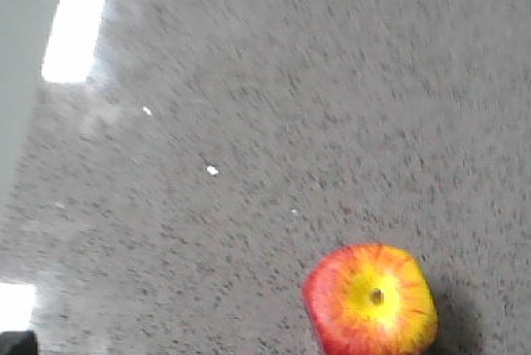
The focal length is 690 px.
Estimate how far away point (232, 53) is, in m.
0.479
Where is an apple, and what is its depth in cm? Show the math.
Position in the image: (366, 293)
Edges: (315, 330), (430, 293)
Size in the image = sqrt((430 - 315)^2 + (330 - 293)^2) = 121 px
True size ≈ 5.8 cm
Distance = focal length * true size / size in the image = 690 * 5.8 / 121 = 33.1 cm
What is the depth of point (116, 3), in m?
0.506
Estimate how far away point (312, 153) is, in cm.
44.1
